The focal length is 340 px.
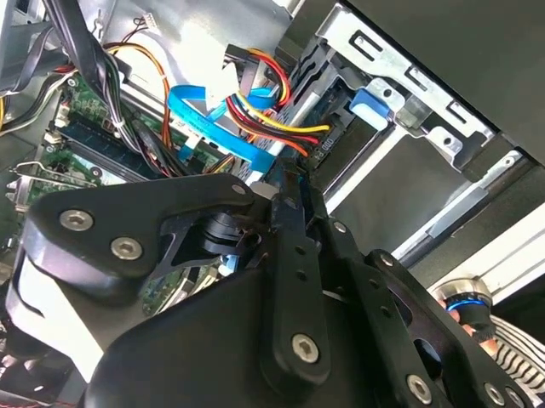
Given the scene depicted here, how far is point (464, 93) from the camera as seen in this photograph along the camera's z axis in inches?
4.74

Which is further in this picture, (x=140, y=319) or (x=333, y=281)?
(x=333, y=281)

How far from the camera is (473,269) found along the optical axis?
15.82 inches

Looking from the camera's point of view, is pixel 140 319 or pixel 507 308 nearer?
pixel 140 319

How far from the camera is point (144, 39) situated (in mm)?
271

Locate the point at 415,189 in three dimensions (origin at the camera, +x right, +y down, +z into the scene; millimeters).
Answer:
(89, -8, 208)

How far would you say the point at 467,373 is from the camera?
81 millimetres

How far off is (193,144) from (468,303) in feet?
1.172

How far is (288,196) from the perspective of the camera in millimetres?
121

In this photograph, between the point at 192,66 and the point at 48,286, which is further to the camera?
the point at 192,66

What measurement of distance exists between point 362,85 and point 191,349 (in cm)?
11.8

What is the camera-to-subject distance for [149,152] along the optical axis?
0.829 ft

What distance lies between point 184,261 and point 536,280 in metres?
0.764

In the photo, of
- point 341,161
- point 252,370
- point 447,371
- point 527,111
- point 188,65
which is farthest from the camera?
point 188,65

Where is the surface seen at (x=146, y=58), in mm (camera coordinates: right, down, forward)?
(-102, -118, 275)

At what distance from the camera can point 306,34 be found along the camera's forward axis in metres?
0.117

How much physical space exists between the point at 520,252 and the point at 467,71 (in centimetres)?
36.2

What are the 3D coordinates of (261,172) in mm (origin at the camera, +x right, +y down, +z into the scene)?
(-5, -15, 167)

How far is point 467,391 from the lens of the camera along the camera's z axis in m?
0.078

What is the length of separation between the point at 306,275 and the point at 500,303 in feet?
2.535

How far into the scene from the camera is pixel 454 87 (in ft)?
0.392

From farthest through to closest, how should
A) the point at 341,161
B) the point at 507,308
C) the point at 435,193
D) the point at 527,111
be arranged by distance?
the point at 507,308 > the point at 435,193 > the point at 341,161 > the point at 527,111

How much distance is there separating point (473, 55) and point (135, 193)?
11.7 cm
